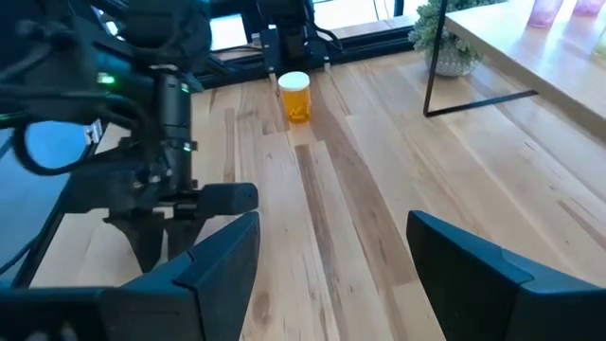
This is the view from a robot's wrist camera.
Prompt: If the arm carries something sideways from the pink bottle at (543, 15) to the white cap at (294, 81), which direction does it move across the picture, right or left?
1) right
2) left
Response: 2

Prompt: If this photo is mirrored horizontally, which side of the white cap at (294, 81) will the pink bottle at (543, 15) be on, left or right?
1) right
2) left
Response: 2

